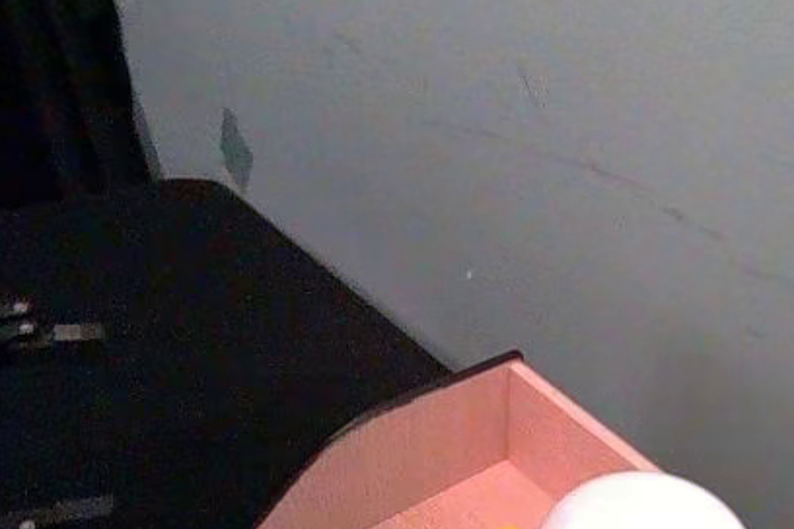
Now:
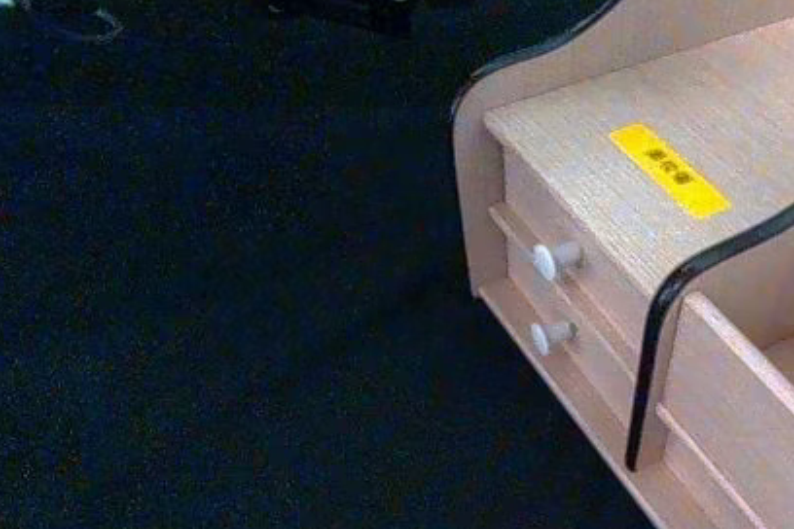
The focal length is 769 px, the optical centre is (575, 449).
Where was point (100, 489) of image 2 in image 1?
out of view
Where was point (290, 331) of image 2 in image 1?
out of view
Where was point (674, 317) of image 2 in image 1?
out of view
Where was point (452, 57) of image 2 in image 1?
[177, 467]
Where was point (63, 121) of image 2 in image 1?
out of view
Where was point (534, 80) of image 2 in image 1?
out of view
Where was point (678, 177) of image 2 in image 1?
out of view
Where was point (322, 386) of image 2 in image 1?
out of view
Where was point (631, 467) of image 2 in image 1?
out of view
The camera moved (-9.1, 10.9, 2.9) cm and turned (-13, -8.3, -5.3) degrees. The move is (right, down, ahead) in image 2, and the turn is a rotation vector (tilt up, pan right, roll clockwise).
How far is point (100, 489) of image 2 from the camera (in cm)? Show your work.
In image 1: out of view, so can't triangulate
Depth by eye ≈ 26.2 cm
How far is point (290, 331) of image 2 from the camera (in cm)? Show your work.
In image 1: out of view, so can't triangulate
Depth by eye ≈ 30.5 cm
